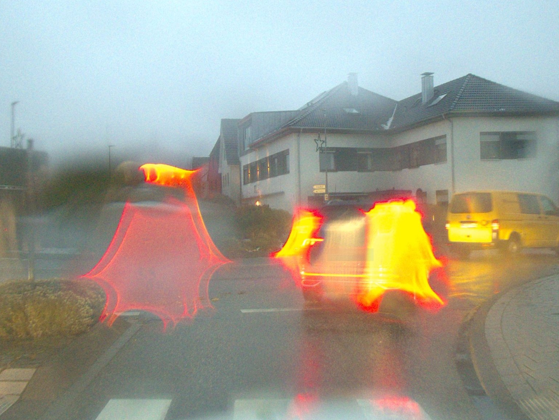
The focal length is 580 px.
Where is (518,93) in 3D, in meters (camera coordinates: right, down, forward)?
(15.91, -7.42, 38.91)

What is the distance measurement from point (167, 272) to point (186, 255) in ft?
8.86

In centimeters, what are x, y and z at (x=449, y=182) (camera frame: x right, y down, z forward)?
(1098, -171, 3766)

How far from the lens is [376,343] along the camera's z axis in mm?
6820

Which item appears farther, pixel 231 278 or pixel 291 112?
pixel 291 112

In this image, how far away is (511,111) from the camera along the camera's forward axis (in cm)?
3678

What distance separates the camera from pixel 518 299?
879 cm

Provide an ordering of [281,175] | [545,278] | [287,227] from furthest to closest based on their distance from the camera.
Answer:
[281,175]
[287,227]
[545,278]

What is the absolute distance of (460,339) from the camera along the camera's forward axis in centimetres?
716

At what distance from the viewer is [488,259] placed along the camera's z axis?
16.6m

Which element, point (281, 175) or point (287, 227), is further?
point (281, 175)

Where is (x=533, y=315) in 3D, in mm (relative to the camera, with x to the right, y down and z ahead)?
(3305, 1304, 7625)

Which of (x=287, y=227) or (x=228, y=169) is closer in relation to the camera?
(x=287, y=227)

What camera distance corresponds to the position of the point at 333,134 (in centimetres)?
4311

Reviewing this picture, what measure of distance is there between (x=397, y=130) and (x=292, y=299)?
3531 centimetres

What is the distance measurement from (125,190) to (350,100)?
31.9 m

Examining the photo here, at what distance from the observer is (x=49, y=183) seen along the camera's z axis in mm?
7587

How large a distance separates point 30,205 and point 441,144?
35014 millimetres

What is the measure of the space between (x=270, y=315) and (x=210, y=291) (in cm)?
241

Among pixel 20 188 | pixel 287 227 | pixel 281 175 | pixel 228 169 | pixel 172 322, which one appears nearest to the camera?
pixel 20 188

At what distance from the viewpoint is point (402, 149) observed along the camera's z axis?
42.9 meters

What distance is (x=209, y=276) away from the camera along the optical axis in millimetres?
12961

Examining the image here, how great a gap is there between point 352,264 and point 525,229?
10883 millimetres
